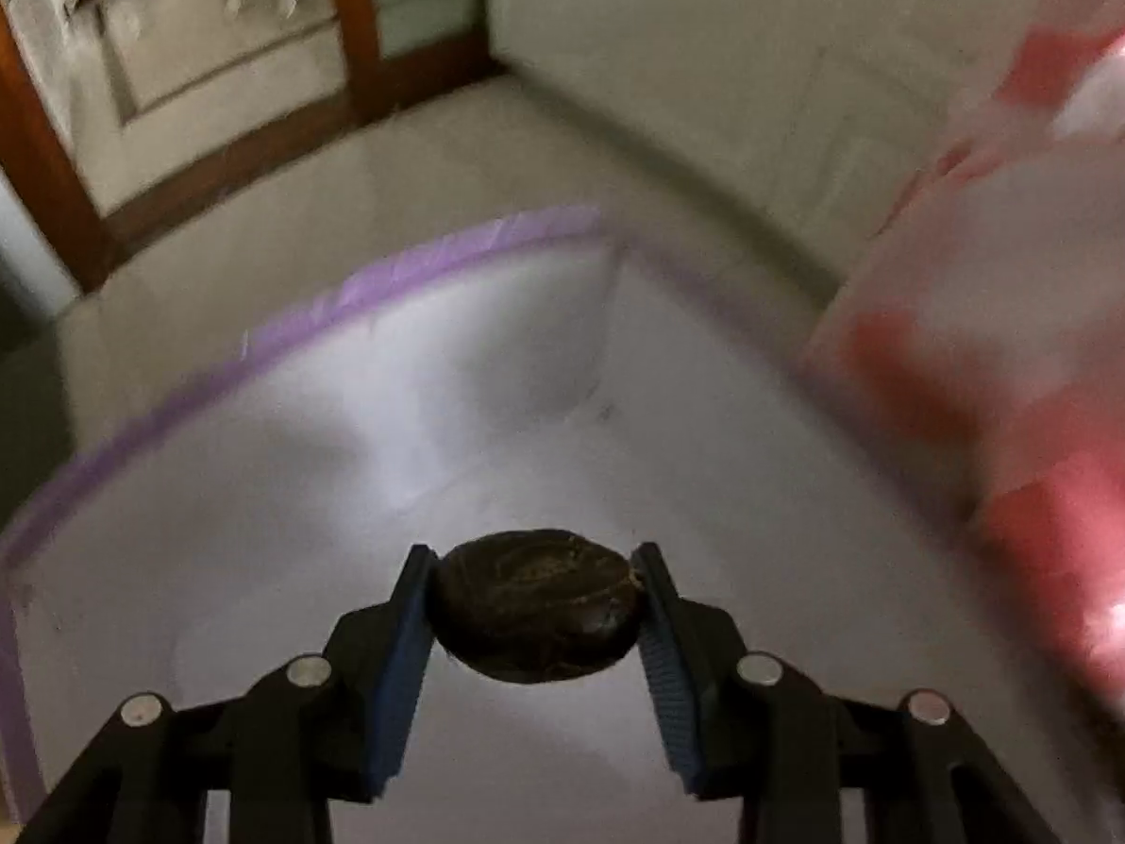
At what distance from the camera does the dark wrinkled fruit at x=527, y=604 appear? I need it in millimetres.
100 millimetres
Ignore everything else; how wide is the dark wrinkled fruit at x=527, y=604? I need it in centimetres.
4.0 centimetres
